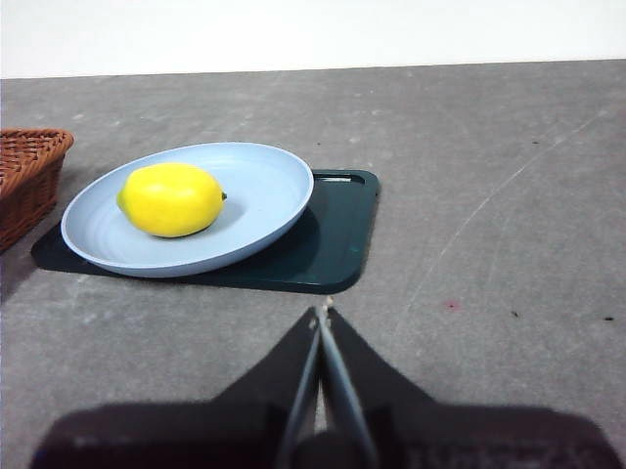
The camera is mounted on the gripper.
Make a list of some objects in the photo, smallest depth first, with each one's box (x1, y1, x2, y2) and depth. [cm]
1. yellow lemon: [116, 162, 225, 237]; 31.6 cm
2. dark green tray: [31, 170, 379, 294]; 32.5 cm
3. brown wicker basket: [0, 129, 73, 252]; 36.0 cm
4. light blue plate: [61, 143, 313, 277]; 39.1 cm

